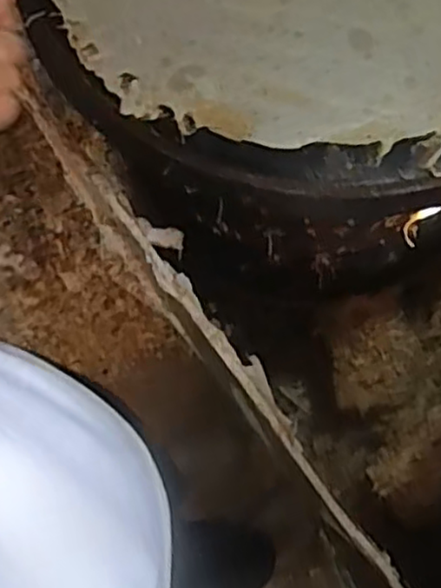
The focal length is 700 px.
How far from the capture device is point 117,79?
2.001ft

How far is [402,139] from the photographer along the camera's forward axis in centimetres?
57.0

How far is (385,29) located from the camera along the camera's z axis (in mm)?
585

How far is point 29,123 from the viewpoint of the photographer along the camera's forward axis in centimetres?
130.3

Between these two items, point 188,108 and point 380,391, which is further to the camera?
point 380,391

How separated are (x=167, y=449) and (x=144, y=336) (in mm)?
207

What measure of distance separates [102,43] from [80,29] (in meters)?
0.025

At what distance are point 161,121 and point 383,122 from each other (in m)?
0.192

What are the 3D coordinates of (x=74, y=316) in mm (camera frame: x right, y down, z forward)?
(-268, 38, 1321)

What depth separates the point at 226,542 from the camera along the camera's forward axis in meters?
1.196

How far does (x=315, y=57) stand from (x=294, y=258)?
0.940ft

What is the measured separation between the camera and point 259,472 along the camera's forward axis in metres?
1.235

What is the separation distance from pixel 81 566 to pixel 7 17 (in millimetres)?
285

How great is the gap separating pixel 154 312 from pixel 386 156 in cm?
78.6

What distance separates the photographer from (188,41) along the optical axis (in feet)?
2.005

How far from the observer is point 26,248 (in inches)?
53.28

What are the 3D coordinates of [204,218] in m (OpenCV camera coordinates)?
(-0.017, -0.087, 0.787)

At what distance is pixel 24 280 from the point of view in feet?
4.288

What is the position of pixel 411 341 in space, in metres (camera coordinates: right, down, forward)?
(0.274, 0.067, 0.983)

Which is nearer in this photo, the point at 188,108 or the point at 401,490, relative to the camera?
the point at 188,108
